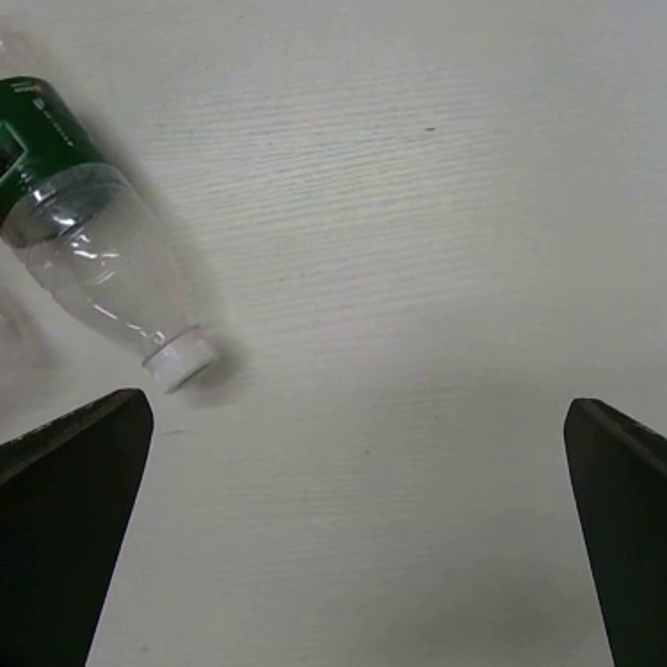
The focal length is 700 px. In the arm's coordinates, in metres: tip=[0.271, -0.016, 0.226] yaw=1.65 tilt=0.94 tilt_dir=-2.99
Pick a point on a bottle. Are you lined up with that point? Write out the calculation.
Bottle: pixel (57, 201)
Where the gripper would land if lowered vertically: (412, 388)
Gap right in the picture ≈ -0.159 m
Gap up in the picture ≈ 0.085 m
Picture right, in the arm's axes = (cos(yaw), sin(yaw)) = (cos(1.65), sin(1.65)) = (-0.079, 0.997)
Picture up, in the arm's axes = (-sin(yaw), cos(yaw)) = (-0.997, -0.079)
Move = gap right × picture right + gap up × picture up = -0.159 × (-0.079, 0.997) + 0.085 × (-0.997, -0.079) = (-0.072, -0.165) m
New position = tip + move = (0.271, -0.016) + (-0.072, -0.165) = (0.199, -0.181) m
Distance to move = √((-0.072)² + (-0.165)²) = 0.180 m
Lined up (within 0.02 m)? 0.180 ≥ 0.02, so no
